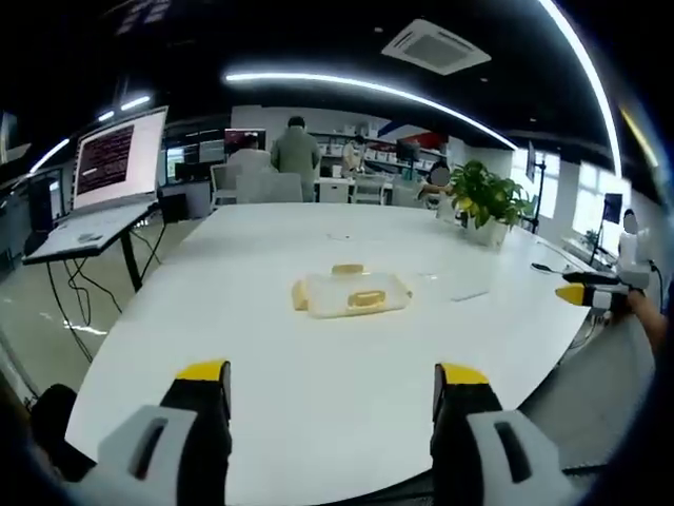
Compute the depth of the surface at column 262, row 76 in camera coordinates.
2.895 m.
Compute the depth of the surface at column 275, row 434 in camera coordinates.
0.151 m.
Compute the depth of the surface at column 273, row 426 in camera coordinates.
0.159 m.
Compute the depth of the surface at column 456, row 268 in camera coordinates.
0.518 m.
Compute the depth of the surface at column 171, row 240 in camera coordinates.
2.712 m.
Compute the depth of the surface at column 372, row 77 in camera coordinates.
3.091 m.
